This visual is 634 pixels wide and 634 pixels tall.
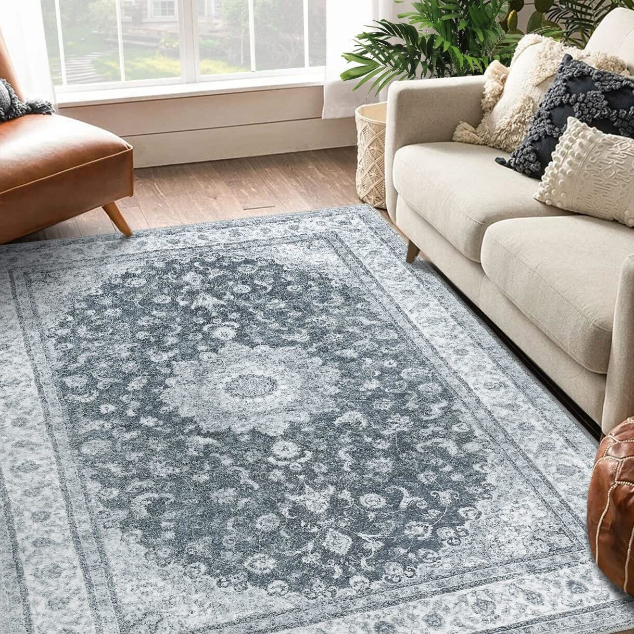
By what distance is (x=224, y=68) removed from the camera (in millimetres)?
4906

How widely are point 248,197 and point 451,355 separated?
1.56m

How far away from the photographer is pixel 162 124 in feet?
15.7

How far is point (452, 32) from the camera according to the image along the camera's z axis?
13.4 ft

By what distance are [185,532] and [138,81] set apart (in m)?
2.86

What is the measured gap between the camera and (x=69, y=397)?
9.82 feet

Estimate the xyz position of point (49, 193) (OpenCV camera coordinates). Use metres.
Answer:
(-0.92, -0.43, 3.60)

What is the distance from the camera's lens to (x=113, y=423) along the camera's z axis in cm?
287

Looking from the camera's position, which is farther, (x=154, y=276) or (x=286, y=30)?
(x=286, y=30)

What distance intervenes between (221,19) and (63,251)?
1.53 m

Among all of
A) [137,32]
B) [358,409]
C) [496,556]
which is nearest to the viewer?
[496,556]

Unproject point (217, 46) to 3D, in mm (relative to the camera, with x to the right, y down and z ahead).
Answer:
(-461, -1252, 4855)

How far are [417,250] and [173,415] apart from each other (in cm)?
128

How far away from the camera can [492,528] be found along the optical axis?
2470 mm

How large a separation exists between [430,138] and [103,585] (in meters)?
2.08

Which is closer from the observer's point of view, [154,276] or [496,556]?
[496,556]

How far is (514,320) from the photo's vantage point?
9.98 feet

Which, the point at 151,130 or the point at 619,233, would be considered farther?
the point at 151,130

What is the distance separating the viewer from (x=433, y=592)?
7.47 ft

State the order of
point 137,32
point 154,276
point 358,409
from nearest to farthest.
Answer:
point 358,409 → point 154,276 → point 137,32

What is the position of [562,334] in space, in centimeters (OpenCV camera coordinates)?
(64, 5, 268)

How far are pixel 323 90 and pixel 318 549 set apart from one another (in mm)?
2981

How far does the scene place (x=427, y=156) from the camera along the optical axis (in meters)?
3.55
